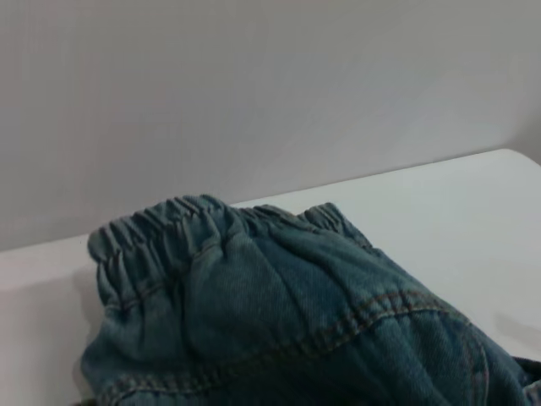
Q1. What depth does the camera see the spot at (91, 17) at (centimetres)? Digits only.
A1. 23.6

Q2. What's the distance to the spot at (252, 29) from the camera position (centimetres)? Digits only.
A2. 28.9

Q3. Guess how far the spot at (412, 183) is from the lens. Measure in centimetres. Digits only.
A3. 47.5

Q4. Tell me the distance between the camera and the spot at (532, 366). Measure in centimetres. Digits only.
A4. 28.0

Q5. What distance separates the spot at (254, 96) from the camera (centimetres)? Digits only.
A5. 32.5

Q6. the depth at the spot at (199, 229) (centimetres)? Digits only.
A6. 25.1

